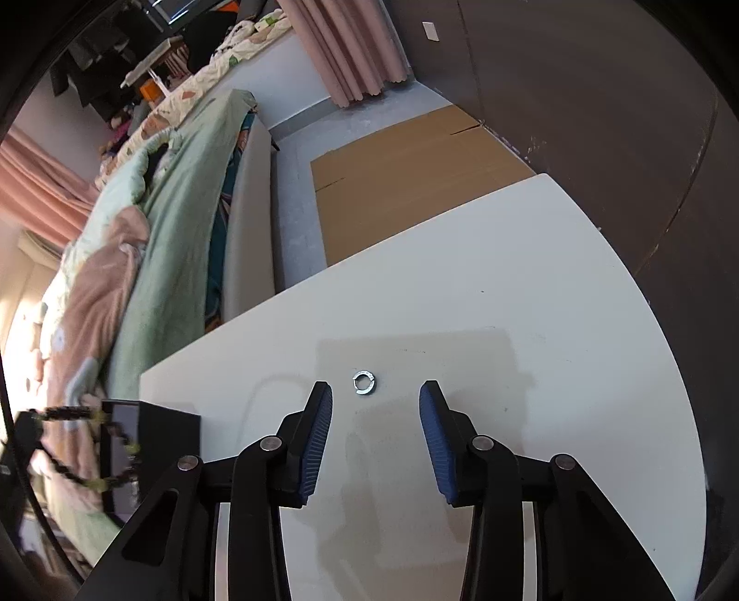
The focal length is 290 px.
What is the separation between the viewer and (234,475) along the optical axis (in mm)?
62

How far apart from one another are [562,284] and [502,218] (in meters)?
0.06

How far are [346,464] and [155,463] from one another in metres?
0.14

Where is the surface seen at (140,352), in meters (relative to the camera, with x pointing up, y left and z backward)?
(-0.046, 0.307, -0.280)

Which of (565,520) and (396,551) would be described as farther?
(396,551)

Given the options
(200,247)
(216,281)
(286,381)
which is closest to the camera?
(286,381)

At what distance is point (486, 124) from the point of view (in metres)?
0.80

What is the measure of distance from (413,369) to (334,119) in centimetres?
152.0

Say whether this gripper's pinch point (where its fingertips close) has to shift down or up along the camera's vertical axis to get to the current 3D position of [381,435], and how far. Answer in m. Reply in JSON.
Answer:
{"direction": "down", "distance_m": 0.026}

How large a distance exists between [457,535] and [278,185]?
50.97 inches

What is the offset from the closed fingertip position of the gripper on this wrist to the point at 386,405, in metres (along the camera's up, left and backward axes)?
(-0.010, -0.005, -0.018)

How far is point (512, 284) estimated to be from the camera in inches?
5.68

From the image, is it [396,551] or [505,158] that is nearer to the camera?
[396,551]

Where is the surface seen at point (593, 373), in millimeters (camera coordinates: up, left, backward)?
(-28, -111, -110)

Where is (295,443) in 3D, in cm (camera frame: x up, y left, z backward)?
(-3.9, 2.4, -8.0)

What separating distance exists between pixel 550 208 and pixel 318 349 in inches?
6.92

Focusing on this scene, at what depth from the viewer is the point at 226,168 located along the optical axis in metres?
0.65

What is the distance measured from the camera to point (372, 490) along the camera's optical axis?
0.13m

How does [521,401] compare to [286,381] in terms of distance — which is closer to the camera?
[521,401]

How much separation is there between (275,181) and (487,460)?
132.1cm

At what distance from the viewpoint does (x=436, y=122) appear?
919 millimetres

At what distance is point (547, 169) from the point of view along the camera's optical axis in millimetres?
613

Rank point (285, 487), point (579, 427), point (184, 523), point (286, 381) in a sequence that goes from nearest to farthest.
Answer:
point (184, 523) < point (285, 487) < point (579, 427) < point (286, 381)

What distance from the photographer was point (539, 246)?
5.69 inches

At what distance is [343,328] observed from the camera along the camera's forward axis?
174 millimetres

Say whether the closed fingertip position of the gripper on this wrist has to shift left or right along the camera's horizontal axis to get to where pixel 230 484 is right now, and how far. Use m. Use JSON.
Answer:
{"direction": "left", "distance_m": 0.043}

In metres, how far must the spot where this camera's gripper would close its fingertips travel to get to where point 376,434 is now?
0.03
